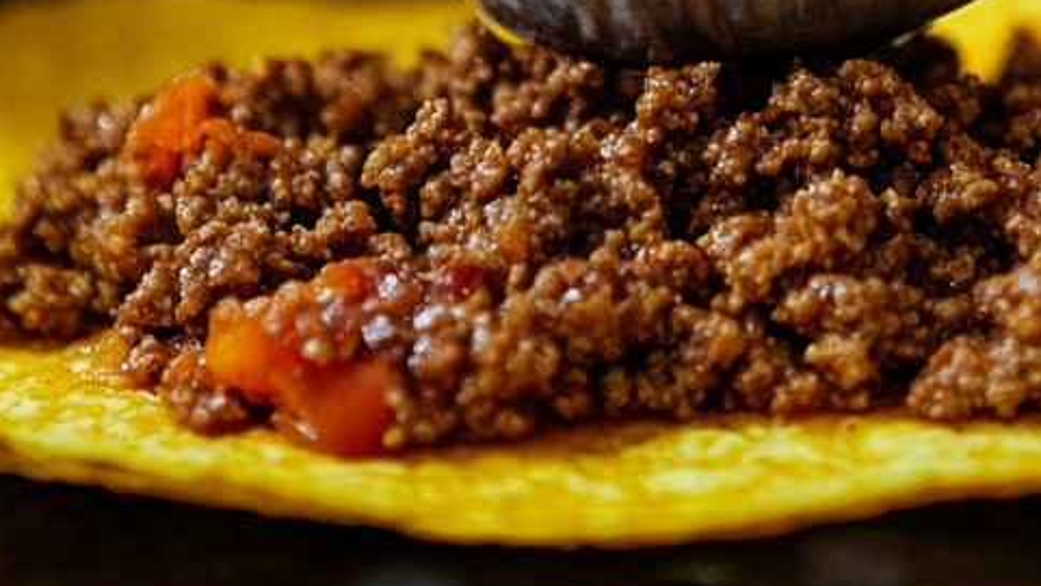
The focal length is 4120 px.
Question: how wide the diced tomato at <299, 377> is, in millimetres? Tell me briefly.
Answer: The diced tomato at <299, 377> is approximately 16 mm in width.

